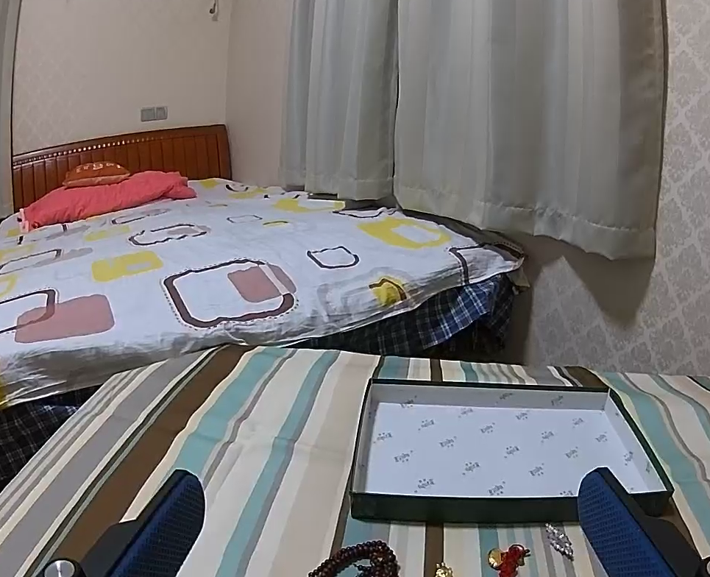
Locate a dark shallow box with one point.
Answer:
(363,455)

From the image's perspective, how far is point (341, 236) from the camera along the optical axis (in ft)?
4.02

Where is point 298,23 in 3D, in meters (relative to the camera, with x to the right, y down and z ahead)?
(-0.261, -1.150, 1.708)

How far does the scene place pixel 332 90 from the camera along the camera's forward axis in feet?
5.26

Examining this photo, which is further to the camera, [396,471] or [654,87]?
[654,87]

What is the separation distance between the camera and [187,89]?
2.58 m

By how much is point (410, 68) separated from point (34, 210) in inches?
74.67

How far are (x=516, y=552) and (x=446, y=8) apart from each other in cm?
136.0

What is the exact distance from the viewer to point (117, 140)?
2350mm

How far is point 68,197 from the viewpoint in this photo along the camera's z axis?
1.91m

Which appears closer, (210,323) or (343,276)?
(210,323)

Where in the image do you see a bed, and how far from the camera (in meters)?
(172, 285), 0.877 meters

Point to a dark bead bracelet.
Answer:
(354, 572)

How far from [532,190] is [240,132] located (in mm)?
2084

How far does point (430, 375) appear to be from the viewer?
2.114 feet

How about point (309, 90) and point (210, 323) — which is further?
point (309, 90)

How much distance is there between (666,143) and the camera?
2.747ft

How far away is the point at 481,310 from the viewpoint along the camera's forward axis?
107.1 centimetres

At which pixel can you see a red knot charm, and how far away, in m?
[507,565], 0.313 m

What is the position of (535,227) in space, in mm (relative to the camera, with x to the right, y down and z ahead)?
(478, -172, 1144)

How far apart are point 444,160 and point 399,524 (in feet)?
3.67
